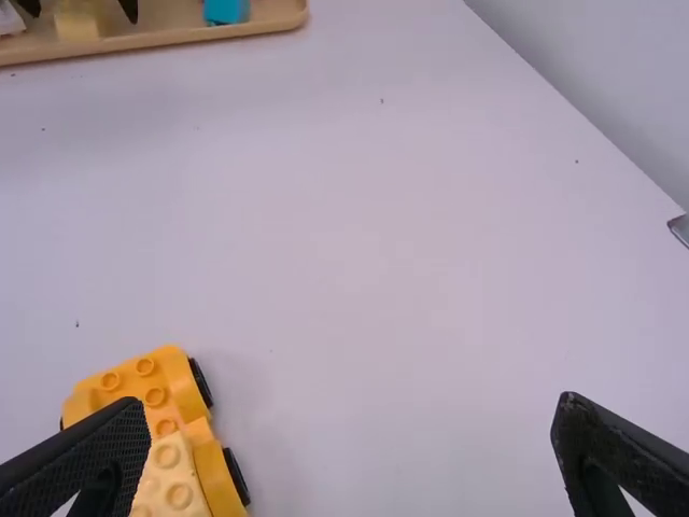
> Current distance from fingertips to the pale yellow block seen at (168, 490)? Round it.
about 11 centimetres
